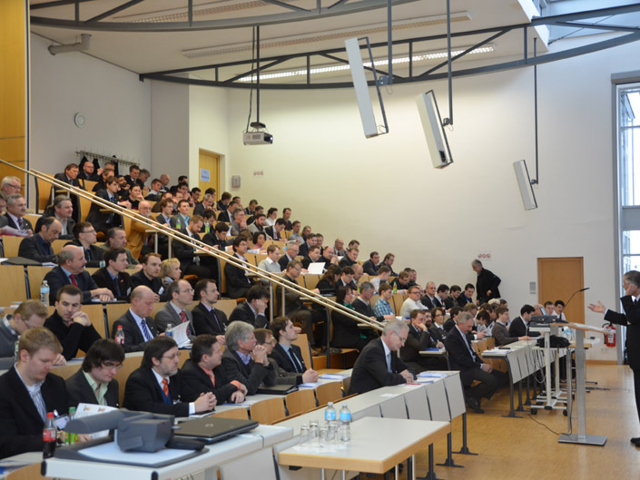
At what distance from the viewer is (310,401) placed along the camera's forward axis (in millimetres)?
4936

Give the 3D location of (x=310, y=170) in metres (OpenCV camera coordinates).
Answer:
(-0.22, -1.57, 15.07)

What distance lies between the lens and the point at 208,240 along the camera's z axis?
9.18m

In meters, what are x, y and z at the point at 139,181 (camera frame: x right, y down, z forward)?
(-3.05, -0.98, 11.37)

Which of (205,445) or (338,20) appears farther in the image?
(338,20)

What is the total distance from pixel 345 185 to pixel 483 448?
9.21m

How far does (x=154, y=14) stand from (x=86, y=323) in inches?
317

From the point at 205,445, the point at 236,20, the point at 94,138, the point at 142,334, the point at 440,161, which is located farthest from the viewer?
the point at 94,138

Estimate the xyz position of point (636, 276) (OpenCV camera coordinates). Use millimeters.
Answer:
(2939, 337, 6146)

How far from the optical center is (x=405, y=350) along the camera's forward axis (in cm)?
830

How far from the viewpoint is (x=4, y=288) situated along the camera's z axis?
5.50 m

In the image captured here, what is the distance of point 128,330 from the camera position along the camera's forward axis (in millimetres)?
5136

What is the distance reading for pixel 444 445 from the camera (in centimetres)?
626

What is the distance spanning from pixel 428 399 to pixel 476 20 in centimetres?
819

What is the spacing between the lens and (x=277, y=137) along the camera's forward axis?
15.4 m

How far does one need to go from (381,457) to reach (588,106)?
1167cm

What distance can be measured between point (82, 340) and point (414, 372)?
2.94m

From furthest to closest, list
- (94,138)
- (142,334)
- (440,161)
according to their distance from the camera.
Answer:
1. (94,138)
2. (440,161)
3. (142,334)

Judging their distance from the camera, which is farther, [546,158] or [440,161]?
[546,158]

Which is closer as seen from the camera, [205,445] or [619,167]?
[205,445]

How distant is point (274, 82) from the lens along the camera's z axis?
50.2ft

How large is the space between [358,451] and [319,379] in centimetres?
261

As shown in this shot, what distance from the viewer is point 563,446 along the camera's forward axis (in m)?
6.17
